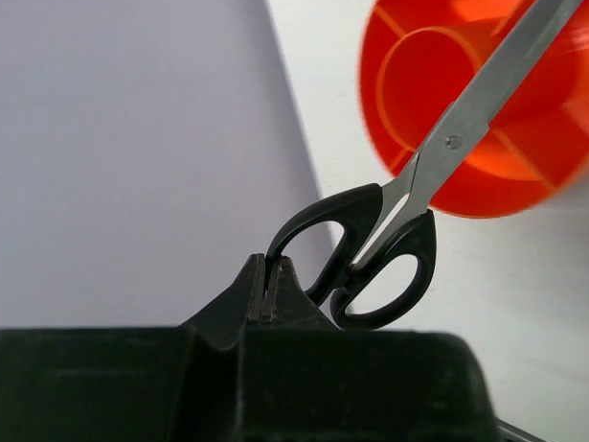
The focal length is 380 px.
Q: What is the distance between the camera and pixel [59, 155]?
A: 40.0 centimetres.
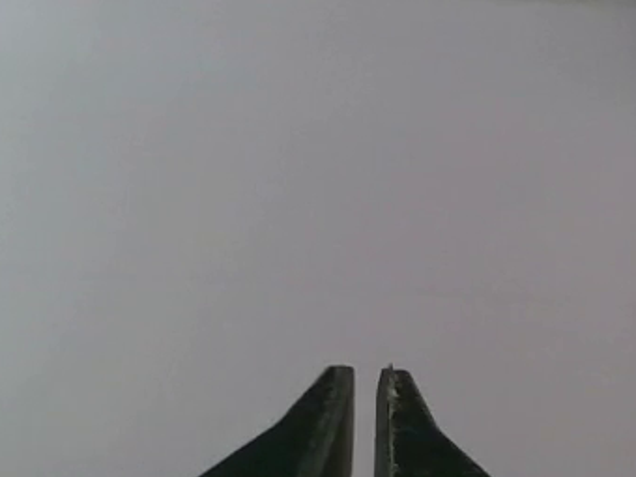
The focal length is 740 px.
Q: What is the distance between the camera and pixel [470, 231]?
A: 67.9 centimetres.
